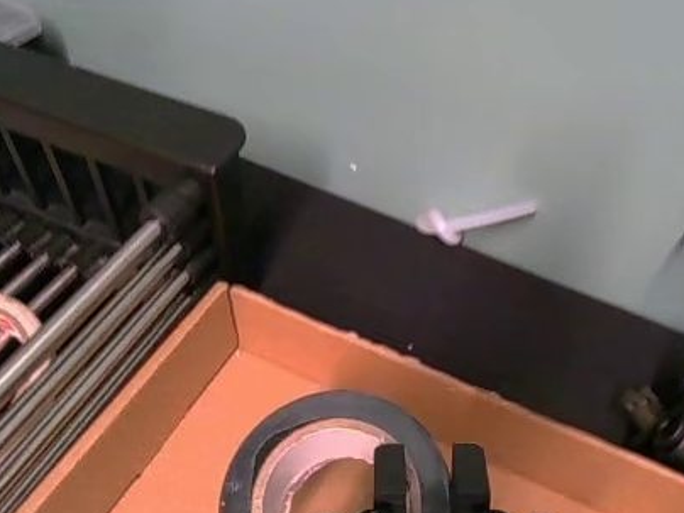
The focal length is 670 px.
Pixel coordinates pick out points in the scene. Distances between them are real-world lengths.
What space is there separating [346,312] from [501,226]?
0.293 ft

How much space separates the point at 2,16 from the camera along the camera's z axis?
1.297ft

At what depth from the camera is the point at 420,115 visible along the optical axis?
0.311 meters

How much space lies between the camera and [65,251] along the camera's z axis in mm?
317

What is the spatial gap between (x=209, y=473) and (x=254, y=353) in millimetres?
55

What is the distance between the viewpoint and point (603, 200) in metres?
0.287

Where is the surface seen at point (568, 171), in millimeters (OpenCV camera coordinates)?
(100, -38, 288)

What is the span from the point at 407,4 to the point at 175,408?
188mm

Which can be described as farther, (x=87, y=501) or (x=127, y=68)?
(x=127, y=68)

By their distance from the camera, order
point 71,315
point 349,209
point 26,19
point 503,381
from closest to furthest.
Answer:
point 71,315 → point 503,381 → point 349,209 → point 26,19

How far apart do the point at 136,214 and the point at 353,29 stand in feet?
0.419

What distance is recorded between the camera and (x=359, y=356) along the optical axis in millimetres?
251

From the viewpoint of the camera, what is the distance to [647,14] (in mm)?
228

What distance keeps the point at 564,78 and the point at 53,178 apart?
238 millimetres

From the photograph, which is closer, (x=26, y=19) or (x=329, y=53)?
(x=329, y=53)

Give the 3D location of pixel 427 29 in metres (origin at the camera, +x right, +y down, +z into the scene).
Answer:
(0.036, -0.096, 0.279)

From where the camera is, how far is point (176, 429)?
0.875 ft

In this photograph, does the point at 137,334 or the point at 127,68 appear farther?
the point at 127,68

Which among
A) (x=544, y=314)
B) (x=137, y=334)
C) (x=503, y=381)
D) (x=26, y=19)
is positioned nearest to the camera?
(x=137, y=334)

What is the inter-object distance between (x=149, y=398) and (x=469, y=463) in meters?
0.125

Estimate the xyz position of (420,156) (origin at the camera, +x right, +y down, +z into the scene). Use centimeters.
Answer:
(3.9, -4.9, 32.7)

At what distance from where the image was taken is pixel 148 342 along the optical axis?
0.256 m

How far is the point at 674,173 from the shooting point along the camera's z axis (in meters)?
0.261
